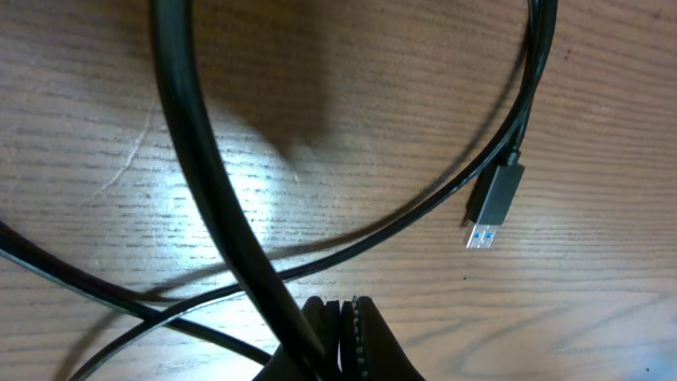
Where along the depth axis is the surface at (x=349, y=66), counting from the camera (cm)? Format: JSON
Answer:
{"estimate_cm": 10.5}
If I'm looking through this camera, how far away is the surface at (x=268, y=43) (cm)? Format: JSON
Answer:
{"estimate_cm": 9.6}
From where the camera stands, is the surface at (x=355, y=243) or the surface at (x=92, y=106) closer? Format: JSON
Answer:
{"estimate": "surface at (x=92, y=106)"}
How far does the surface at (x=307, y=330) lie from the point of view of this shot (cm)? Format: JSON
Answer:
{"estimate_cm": 6.4}
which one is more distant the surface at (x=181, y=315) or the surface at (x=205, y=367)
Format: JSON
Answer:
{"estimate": "surface at (x=205, y=367)"}
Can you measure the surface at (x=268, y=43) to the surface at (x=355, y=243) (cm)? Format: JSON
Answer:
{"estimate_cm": 8.2}
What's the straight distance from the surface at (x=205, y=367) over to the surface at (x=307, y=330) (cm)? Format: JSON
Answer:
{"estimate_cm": 11.9}
